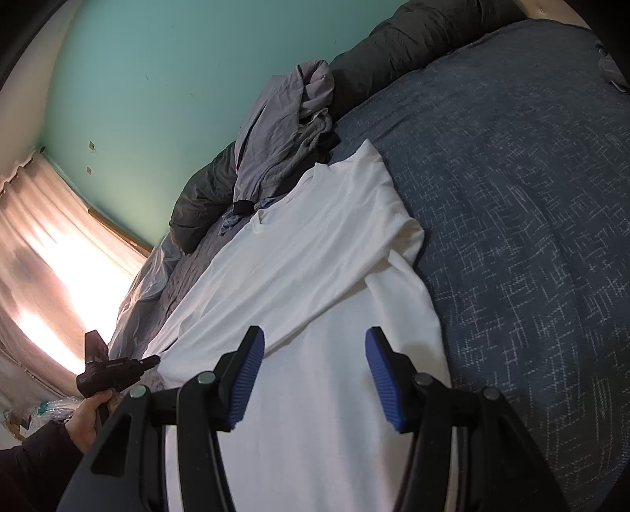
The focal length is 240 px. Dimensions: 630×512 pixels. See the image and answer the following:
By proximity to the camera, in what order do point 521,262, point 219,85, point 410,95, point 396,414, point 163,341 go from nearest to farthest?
1. point 396,414
2. point 521,262
3. point 410,95
4. point 163,341
5. point 219,85

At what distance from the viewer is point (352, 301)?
0.19 meters

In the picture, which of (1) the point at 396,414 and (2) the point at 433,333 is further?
(2) the point at 433,333

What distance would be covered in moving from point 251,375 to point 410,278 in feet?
0.40

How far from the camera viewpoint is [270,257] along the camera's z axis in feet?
1.14

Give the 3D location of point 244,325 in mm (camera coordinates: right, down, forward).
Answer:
(-87, 69, 281)

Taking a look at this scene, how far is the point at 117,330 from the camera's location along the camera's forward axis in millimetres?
865

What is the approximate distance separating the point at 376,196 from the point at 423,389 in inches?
7.86

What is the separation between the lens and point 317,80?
0.53 meters

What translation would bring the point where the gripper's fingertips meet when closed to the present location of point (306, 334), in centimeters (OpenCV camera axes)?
(-0.9, 2.0, 7.4)

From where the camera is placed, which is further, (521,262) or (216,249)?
(216,249)

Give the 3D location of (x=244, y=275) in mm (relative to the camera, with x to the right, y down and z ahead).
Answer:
(-114, 9, 379)

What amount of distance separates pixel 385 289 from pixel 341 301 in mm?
42

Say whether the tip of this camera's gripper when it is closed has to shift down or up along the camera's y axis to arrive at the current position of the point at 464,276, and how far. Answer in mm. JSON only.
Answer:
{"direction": "up", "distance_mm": 32}

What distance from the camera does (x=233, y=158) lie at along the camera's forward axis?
0.84m

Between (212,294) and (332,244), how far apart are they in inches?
12.01

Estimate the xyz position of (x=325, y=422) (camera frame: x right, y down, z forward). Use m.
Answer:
(0.006, 0.103, 0.140)

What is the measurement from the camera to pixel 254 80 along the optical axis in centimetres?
81.5

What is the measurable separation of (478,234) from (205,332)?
38.1 centimetres

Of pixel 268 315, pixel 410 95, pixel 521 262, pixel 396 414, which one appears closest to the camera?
pixel 396 414

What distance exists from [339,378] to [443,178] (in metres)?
0.20

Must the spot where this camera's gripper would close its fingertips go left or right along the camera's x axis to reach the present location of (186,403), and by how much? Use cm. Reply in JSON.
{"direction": "left", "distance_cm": 4.2}

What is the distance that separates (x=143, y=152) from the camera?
42.83 inches

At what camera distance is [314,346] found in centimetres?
19.0

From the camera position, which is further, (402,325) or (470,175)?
(470,175)

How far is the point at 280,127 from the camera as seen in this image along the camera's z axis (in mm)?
587

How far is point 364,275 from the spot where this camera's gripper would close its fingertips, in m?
0.08
